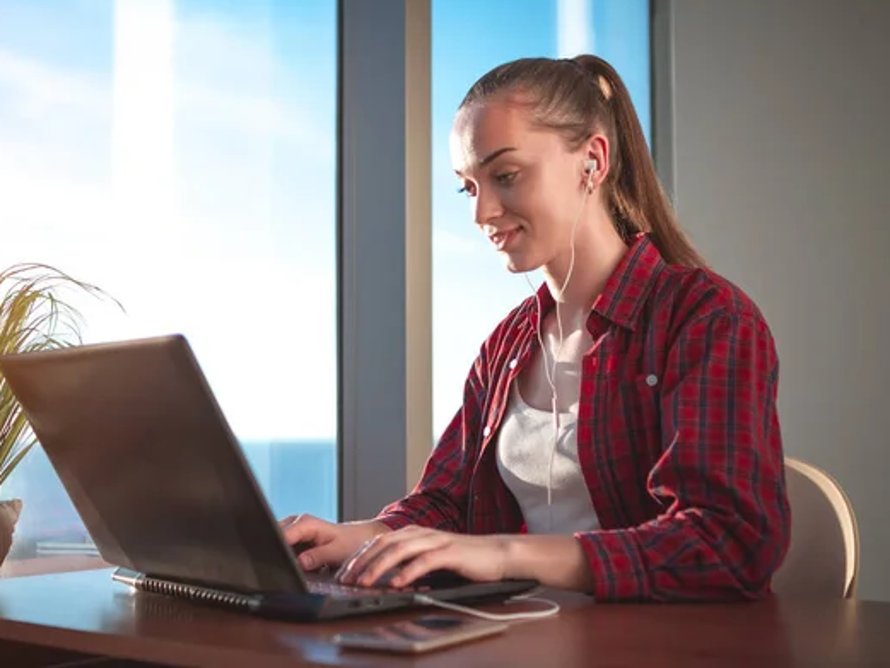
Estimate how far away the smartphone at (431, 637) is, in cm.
96.2
